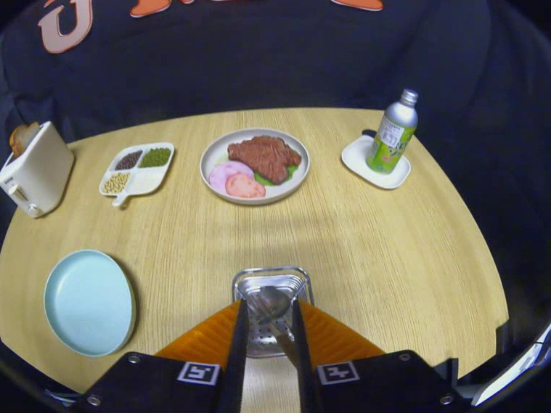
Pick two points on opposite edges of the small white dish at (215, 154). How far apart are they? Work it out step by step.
True size ~ 20.7 cm
Edges: (200, 166), (309, 166)
Size in pixels = 309 - 200 = 109 px
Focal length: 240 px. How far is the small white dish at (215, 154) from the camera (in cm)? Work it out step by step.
Distance from the camera = focal length * true size / size in pixels = 240 * 20.7 / 109 = 45.6 cm
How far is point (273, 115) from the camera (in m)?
0.580
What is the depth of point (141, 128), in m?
0.595
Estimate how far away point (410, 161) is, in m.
0.466
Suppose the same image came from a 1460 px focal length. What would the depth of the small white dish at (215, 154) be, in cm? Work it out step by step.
Distance from the camera = focal length * true size / size in pixels = 1460 * 20.7 / 109 = 277.3 cm
